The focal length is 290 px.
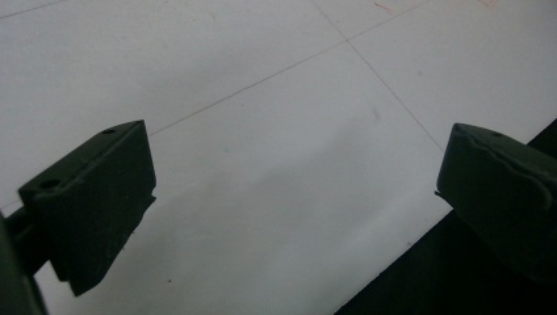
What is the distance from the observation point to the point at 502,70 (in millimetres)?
181

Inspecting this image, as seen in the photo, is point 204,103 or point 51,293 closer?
point 51,293

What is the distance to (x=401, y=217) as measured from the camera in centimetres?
13.4

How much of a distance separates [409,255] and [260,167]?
0.252ft

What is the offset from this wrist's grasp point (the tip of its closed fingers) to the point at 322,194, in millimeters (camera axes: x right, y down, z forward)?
(15, 22, 23)

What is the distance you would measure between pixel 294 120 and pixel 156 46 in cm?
8.1

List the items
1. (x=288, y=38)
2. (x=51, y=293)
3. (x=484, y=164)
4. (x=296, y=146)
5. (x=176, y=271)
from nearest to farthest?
(x=484, y=164) → (x=51, y=293) → (x=176, y=271) → (x=296, y=146) → (x=288, y=38)

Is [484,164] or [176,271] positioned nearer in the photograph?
[484,164]

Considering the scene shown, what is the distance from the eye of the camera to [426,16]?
7.36 inches

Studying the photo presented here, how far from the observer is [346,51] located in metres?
0.17

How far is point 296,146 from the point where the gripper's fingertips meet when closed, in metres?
0.03

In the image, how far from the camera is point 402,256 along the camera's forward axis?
12.5 cm

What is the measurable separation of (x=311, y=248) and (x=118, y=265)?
0.08m

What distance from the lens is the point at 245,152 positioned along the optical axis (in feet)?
0.43

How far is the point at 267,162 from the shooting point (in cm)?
13.2

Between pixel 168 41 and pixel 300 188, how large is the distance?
0.335 feet

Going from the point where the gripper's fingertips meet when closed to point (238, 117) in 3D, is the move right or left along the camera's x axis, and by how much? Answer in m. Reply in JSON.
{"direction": "left", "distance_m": 0.024}

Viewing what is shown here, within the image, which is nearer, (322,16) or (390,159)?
(390,159)

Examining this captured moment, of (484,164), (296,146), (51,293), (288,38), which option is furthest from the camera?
(288,38)

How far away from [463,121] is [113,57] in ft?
0.62

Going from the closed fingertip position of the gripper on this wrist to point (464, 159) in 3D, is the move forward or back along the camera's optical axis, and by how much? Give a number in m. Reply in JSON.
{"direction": "back", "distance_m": 0.039}

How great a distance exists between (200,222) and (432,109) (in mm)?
138

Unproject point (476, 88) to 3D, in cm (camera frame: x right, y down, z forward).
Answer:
(12.0, -4.2, 17.1)

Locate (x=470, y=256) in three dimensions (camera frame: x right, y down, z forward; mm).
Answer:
(88, 46, 130)

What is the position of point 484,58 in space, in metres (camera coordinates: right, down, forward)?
(0.132, -0.064, 0.182)

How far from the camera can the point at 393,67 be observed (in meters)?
0.17

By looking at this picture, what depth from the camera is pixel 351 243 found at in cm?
12.5
